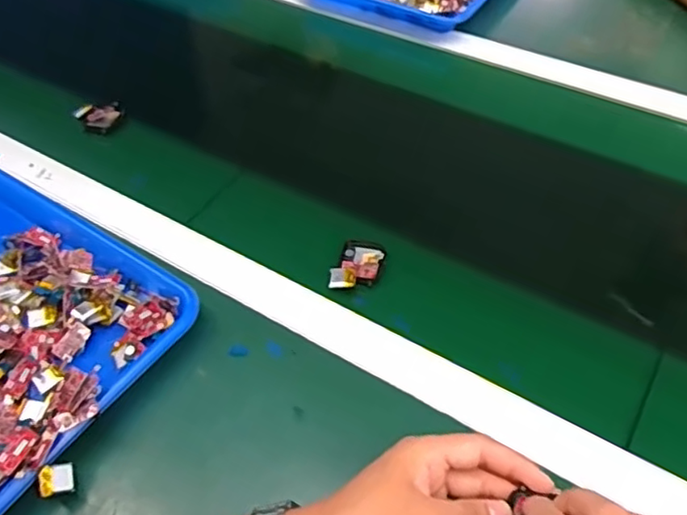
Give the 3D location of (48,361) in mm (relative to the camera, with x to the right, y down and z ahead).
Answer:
(-226, 80, 464)

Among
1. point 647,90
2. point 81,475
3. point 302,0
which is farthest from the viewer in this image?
point 302,0

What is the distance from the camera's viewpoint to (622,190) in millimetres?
1149

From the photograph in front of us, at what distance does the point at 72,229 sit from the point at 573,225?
0.94 metres

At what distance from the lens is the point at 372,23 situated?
79.6 cm

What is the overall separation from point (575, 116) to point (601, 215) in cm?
18.8

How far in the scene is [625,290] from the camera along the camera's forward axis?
115.2 centimetres

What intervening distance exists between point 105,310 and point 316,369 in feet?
0.57

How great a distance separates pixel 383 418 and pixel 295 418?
64 mm

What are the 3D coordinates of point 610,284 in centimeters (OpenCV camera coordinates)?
(49.2, 5.2, 117.1)

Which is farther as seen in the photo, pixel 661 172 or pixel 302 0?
pixel 661 172

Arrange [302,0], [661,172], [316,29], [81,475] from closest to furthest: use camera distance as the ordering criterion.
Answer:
[81,475]
[302,0]
[661,172]
[316,29]

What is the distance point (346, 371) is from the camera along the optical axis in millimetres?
477

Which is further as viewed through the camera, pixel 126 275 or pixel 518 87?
pixel 518 87

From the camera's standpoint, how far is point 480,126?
1251 millimetres

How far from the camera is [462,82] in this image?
1.20 metres

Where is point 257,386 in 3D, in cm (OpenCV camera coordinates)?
(-6.6, 9.8, 46.7)

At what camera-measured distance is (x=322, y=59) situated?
1.30 m

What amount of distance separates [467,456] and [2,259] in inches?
16.73

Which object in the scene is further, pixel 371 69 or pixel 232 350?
pixel 371 69

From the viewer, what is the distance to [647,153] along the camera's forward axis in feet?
3.63

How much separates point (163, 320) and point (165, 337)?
25mm

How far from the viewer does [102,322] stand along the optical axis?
489mm
